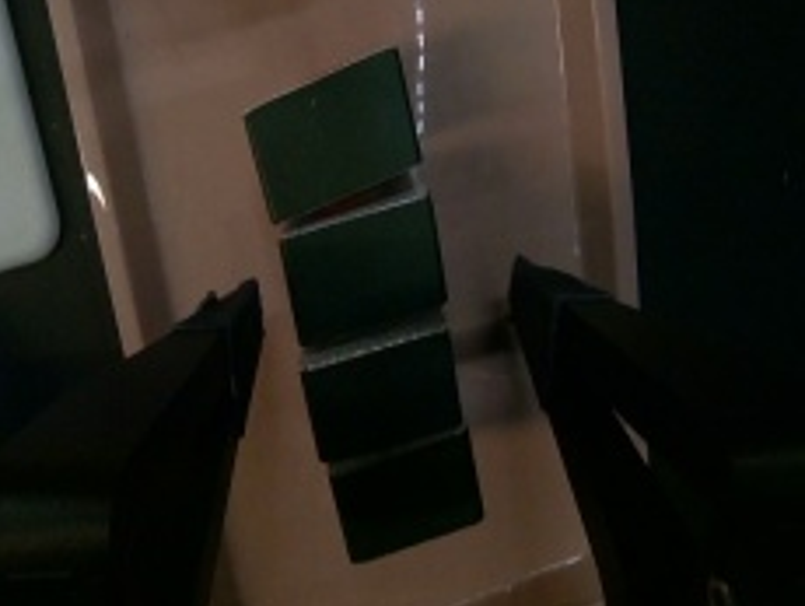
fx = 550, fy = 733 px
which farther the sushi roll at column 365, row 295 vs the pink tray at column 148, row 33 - The pink tray.
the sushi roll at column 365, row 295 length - 3.7 cm.
